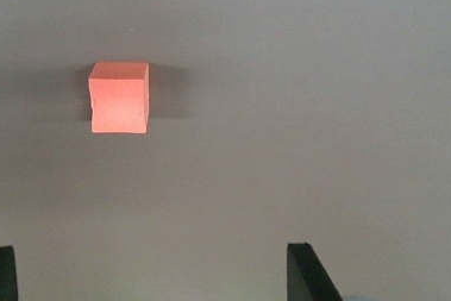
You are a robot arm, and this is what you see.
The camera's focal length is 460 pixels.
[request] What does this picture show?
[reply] A reddish-orange block sits on a plain grey surface, with dark gripper fingers showing at the bottom of the view.
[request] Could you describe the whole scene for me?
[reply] The view looks onto a plain grey surface with a single reddish-orange block toward the upper left, casting soft shadows on both sides. Two dark gripper fingers poke in from the bottom edge, and the rest of the surface is mostly bare.
[request] What is the orange block at (120, 96)'s position relative to the fingertips, in the tool frame, in mm?
[reply] 51 mm to the left, 9 mm up and 323 mm forward to get there.
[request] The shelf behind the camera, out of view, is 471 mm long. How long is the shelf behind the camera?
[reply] 471 mm
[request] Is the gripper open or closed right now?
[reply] It's open.
